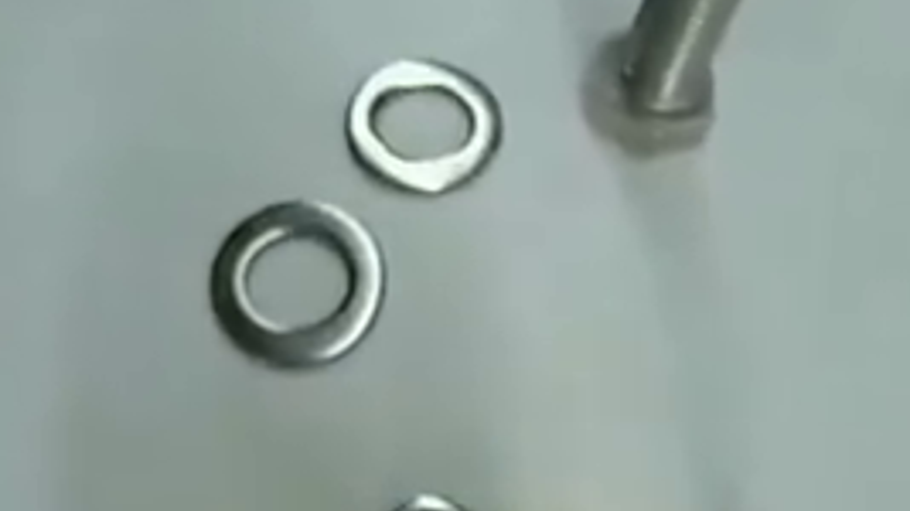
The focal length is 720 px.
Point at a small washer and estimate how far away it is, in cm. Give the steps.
Position in the image: (455, 168)
Opposite edges: (356, 93), (490, 160)
Apparent span = √((490 − 356)² + (160 − 93)²) = 150 px
Physical span ≈ 3.6 cm
Distance from the camera = focal length × physical span / apparent span = 720 × 3.6 / 150 = 17.3 cm
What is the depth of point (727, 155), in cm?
16.3
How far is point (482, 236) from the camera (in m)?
0.154
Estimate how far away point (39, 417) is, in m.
0.134
